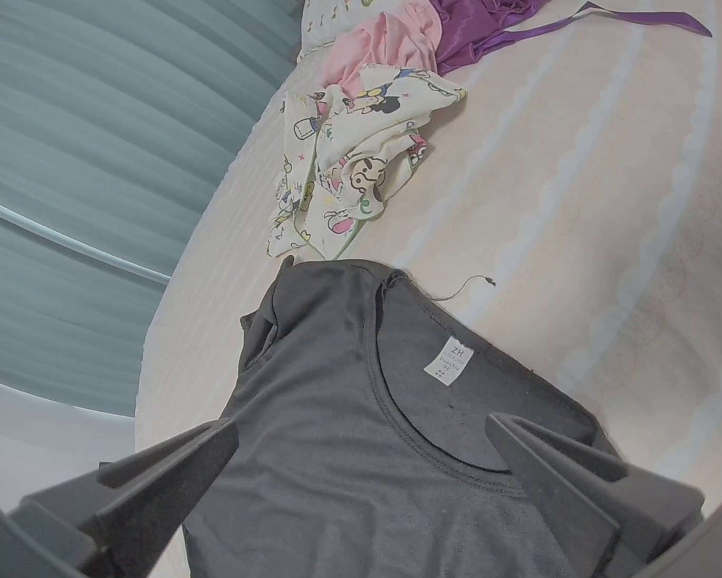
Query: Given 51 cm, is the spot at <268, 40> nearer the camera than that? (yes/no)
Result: No.
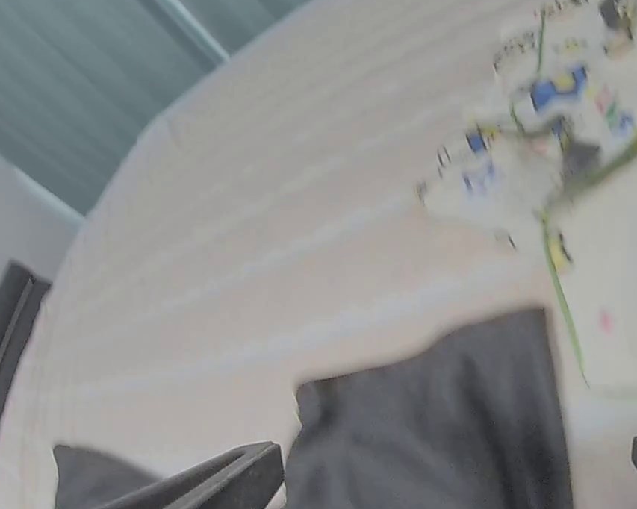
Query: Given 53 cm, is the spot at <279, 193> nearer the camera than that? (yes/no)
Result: Yes.
